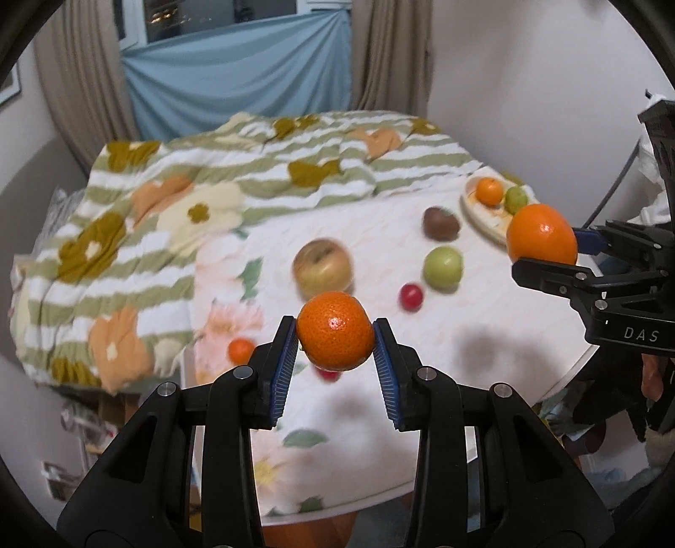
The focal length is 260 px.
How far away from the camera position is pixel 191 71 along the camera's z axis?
0.973m

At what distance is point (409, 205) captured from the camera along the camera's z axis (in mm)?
439

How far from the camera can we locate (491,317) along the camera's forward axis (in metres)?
0.296

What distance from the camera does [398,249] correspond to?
37.2cm

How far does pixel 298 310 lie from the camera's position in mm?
310

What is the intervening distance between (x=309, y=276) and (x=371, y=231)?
0.156 metres

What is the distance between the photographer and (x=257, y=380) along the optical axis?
0.237 feet

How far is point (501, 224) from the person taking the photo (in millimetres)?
405

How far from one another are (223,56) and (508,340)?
1.622 m

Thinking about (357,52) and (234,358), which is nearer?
(234,358)

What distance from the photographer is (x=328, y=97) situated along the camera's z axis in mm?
1386

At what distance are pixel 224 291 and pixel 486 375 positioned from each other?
1.142 ft

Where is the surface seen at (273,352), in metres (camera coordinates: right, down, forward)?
(-0.022, 0.033, 0.085)

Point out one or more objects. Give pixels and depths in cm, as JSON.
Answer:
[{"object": "small mandarin", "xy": [336, 331], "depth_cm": 9.9}, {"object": "round table", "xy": [492, 323], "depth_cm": 29.0}, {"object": "orange", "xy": [542, 240], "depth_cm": 11.9}]

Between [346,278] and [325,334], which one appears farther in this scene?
[346,278]

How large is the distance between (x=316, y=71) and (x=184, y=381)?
62.74 inches

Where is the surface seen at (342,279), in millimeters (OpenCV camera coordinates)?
(7, 24, 286)

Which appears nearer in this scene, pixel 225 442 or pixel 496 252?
pixel 225 442
